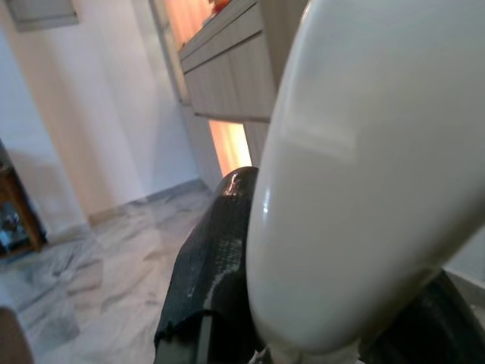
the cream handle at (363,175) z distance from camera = 6.0 cm
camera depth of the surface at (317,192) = 6.5 cm
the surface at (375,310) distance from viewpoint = 6.8 cm
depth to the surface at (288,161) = 6.7 cm
